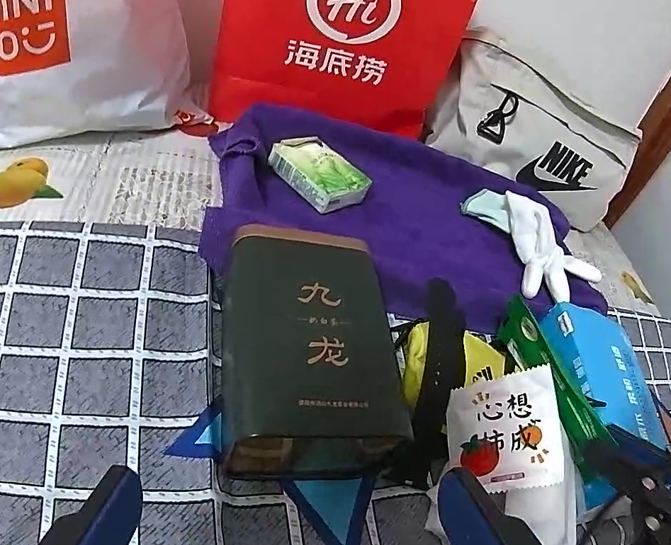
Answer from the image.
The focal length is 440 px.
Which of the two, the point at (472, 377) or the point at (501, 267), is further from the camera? The point at (501, 267) is the more distant one.
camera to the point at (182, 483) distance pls Somewhere near 178 millimetres.
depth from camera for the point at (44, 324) Approximately 207 millimetres.
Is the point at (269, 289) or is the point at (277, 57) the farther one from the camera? The point at (277, 57) is the farther one.
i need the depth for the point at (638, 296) Looks like 521 millimetres.
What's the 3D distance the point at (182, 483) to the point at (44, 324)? It's about 123 millimetres.
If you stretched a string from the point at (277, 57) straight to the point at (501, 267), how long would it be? It's about 290 millimetres.
